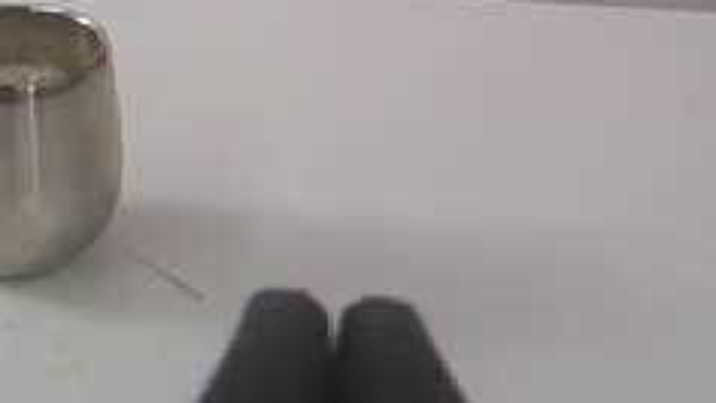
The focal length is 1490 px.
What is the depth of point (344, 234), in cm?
56.4
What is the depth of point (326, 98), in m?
0.669
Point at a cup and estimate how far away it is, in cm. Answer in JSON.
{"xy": [10, 134], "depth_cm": 49.3}
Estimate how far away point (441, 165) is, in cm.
61.3
